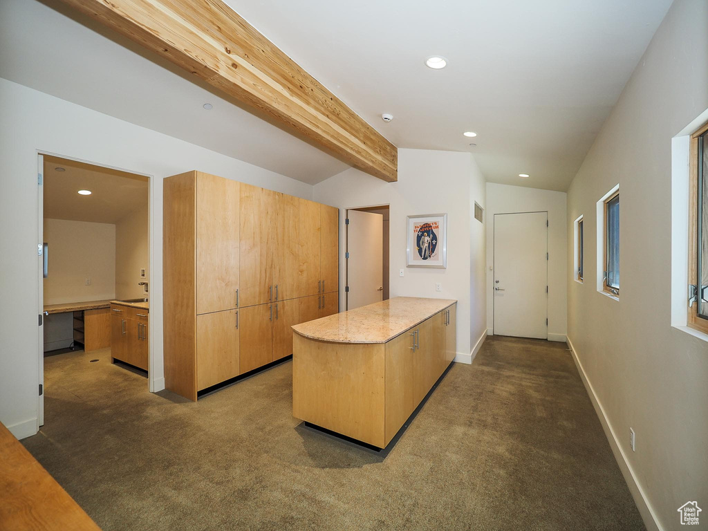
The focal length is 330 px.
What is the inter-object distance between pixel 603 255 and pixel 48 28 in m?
4.45

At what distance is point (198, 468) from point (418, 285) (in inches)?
127

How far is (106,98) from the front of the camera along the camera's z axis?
2.65m

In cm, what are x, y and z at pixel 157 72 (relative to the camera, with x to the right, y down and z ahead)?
(-149, -146, 247)

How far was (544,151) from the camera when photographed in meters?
3.48

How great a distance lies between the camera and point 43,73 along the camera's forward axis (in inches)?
90.7

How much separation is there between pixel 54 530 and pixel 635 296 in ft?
8.72

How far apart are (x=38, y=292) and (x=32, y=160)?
3.31 feet

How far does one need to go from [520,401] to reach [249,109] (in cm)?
376

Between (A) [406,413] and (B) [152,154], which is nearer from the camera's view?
(A) [406,413]

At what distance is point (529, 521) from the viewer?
1.67 metres

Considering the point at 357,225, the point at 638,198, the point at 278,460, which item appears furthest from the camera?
the point at 357,225

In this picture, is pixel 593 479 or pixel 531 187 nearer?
pixel 593 479

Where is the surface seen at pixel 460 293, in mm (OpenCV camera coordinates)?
(1382, 362, 4215)

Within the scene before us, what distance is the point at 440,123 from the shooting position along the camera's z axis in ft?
10.6

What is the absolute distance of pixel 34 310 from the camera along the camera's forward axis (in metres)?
2.50

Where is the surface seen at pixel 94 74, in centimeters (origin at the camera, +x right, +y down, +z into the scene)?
(-190, -140, 239)

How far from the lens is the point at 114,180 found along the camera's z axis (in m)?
3.98

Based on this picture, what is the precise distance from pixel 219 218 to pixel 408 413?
2534mm

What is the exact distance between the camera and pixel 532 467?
2107 millimetres

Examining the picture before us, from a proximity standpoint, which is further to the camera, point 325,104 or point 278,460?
point 325,104

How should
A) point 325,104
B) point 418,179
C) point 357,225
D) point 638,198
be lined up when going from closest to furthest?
point 638,198 < point 325,104 < point 418,179 < point 357,225

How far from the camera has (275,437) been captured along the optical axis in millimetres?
2473
